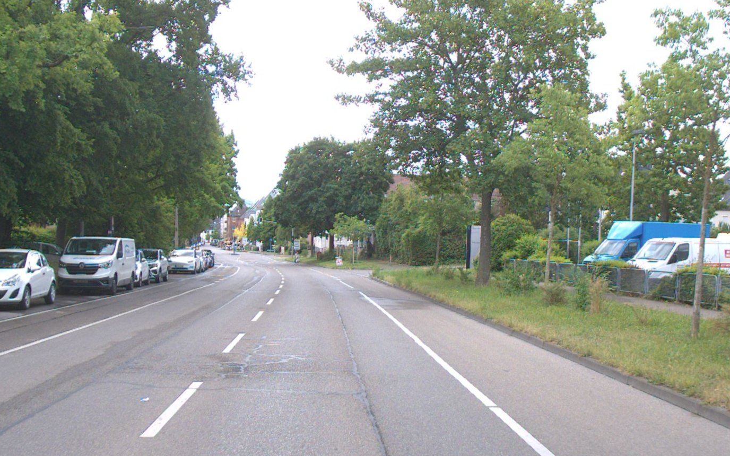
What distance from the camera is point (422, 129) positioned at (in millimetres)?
29000

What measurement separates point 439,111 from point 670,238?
42.3ft

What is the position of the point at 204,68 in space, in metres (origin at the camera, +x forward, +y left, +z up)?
(44.41, 8.30, 7.86)

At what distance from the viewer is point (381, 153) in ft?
103

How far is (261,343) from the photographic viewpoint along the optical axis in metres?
14.6

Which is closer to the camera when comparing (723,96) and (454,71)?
(723,96)

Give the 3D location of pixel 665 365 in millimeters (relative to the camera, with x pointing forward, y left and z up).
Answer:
(10748, -3761, -1641)

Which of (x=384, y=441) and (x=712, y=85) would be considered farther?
(x=712, y=85)

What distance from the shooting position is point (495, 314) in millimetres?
19645

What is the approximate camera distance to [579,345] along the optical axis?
13230 mm

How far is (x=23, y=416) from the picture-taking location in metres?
7.88

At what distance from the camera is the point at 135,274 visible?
32824mm

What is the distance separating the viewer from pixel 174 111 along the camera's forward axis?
4231cm

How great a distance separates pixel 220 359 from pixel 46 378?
2728 mm

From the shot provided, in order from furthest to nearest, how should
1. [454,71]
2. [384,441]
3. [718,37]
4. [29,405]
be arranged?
[454,71] → [718,37] → [29,405] → [384,441]

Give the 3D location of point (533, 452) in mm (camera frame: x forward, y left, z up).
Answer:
(6710, -1326, -1682)

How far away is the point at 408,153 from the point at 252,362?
68.2ft

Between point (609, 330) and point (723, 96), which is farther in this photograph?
point (609, 330)

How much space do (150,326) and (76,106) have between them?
18314 millimetres

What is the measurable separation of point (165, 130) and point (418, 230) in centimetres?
3650

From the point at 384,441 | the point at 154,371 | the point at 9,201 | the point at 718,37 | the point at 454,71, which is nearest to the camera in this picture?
the point at 384,441

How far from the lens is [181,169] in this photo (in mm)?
49090

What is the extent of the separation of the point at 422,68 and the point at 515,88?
4.34 m
